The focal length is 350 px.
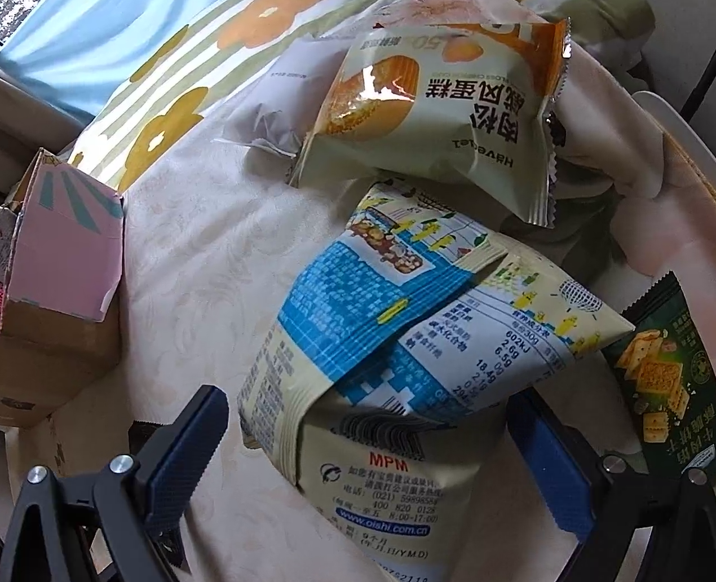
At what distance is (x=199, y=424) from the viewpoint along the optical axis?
0.091 metres

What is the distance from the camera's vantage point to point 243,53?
598mm

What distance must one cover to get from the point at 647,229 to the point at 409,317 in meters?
0.127

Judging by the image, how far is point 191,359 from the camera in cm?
18.6

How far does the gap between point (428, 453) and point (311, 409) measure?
0.031 meters

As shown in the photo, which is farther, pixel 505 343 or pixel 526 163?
pixel 526 163

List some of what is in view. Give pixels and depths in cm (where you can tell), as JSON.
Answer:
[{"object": "blue-and-cream snack bag", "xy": [392, 360], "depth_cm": 8.2}, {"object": "orange-and-cream cake bag", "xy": [437, 117], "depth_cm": 10.6}, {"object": "dark green cracker packet", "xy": [668, 388]}]

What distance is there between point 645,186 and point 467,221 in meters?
0.102

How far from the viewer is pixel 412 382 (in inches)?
3.07

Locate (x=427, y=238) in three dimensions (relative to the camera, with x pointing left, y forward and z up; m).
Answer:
(-0.023, 0.112, 0.017)

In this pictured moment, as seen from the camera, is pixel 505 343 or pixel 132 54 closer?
pixel 505 343

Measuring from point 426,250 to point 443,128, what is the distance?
0.140 feet

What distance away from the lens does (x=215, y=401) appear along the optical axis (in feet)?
0.338

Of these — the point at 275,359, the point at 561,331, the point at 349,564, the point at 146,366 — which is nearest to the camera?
the point at 561,331

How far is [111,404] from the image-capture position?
20.9 centimetres

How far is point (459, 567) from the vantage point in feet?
0.356

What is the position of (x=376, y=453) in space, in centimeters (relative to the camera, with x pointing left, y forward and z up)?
(-0.4, 7.7, -3.9)

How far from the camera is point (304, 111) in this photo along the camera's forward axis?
6.47 inches
